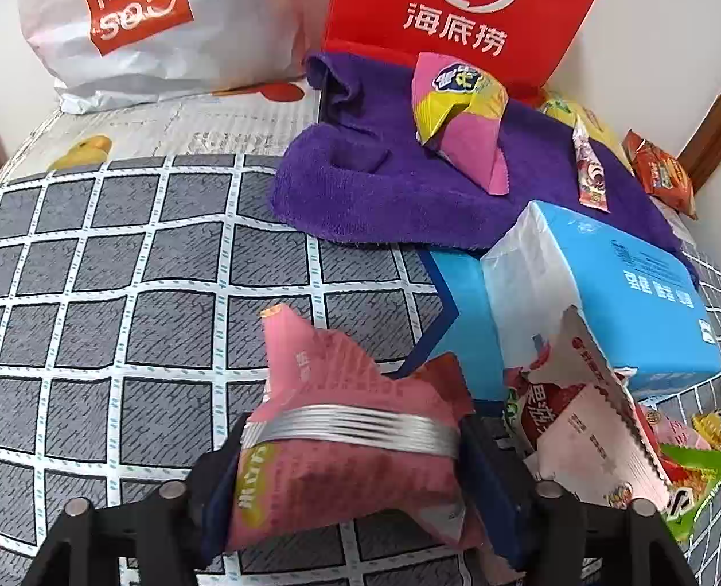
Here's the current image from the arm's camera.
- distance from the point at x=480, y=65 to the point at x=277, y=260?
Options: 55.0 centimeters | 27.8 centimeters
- 27.8 centimeters
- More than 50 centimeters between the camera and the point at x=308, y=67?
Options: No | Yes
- No
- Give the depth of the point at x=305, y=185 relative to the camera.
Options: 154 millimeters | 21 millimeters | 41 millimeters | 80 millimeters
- 154 millimeters
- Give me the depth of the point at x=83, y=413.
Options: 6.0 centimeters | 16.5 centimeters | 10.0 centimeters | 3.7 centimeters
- 10.0 centimeters
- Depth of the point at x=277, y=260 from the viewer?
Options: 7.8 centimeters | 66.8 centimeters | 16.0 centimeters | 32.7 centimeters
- 16.0 centimeters
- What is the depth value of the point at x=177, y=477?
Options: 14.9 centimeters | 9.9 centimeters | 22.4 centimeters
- 9.9 centimeters
